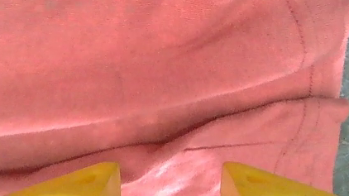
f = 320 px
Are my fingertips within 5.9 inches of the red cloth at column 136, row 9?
Yes
